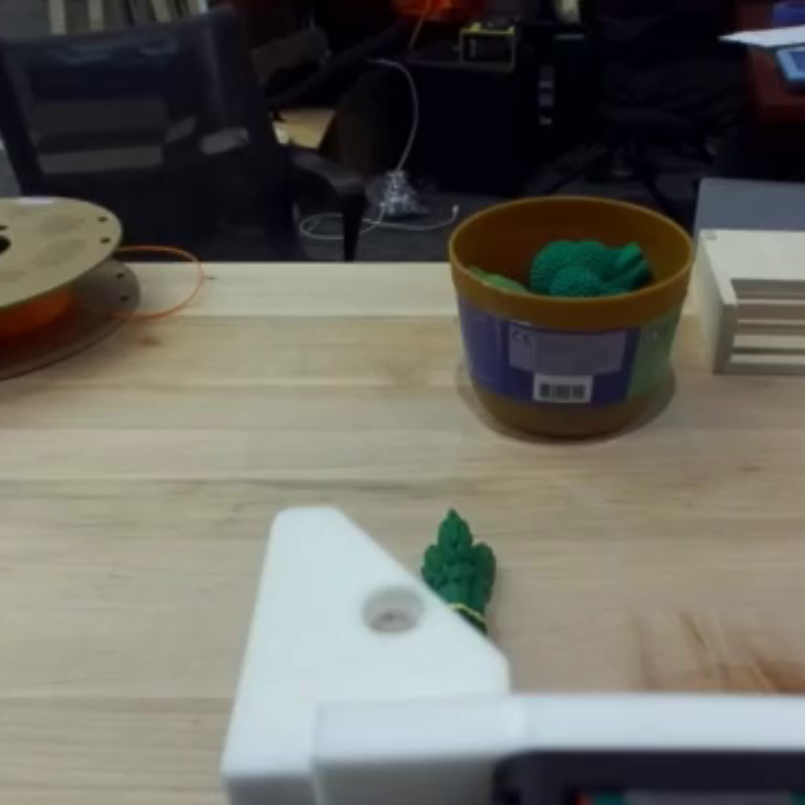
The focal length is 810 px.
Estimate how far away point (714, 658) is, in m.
0.352
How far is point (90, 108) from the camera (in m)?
1.206
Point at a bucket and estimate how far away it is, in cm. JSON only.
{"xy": [566, 356], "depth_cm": 43.0}
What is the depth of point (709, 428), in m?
0.486
